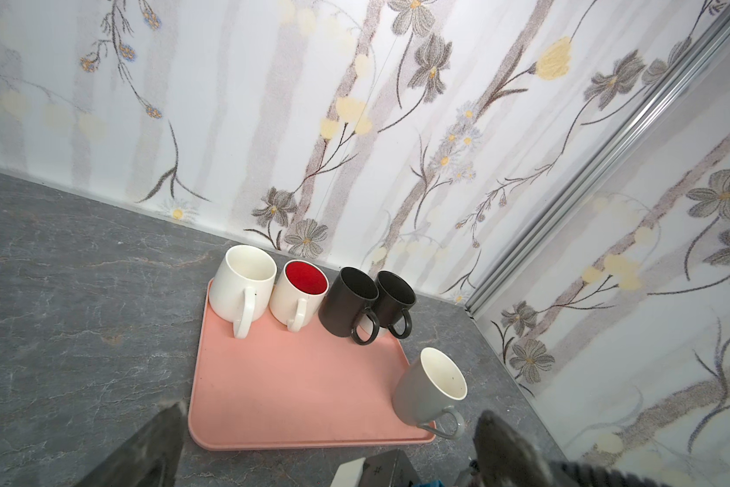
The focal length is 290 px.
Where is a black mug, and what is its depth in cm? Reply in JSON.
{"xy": [346, 301], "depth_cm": 50.9}
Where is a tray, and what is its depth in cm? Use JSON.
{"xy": [285, 389], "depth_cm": 41.8}
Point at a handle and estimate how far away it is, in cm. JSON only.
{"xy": [242, 325], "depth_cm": 40.8}
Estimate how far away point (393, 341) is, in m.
0.607
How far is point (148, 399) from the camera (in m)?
0.334
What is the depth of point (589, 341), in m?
0.672
